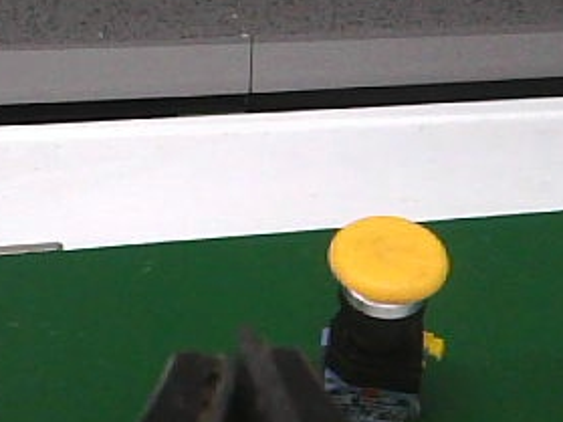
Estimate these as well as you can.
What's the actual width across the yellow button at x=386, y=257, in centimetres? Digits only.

4

